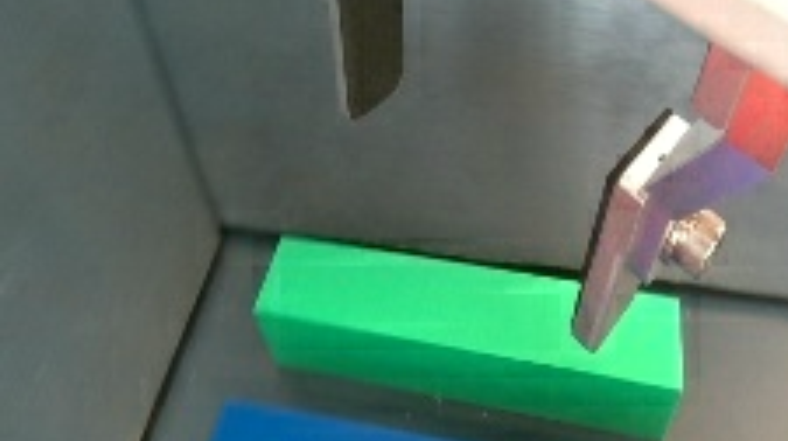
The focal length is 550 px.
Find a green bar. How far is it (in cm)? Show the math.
Location: (499, 337)
Edge pixels: (263, 290), (682, 374)
Size in the image = √((682 − 263)² + (374 − 290)²) = 427 px
True size ≈ 19.7 cm
Distance = focal length × true size ÷ size in the image = 550 × 19.7 ÷ 427 = 25.4 cm
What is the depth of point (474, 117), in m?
0.30
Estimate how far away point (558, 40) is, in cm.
28.8
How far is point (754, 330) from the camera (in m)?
0.28
